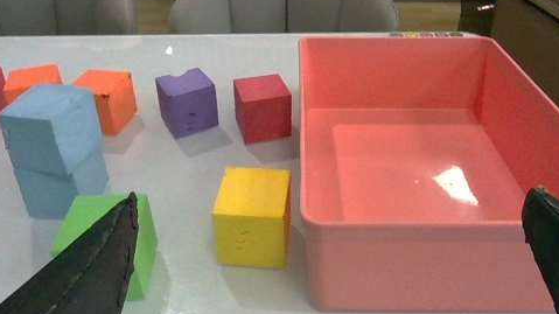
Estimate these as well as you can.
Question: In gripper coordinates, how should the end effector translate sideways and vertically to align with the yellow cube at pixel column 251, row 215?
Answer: left 3 centimeters, down 20 centimeters

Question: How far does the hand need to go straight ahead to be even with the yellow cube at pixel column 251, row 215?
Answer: roughly 20 centimeters

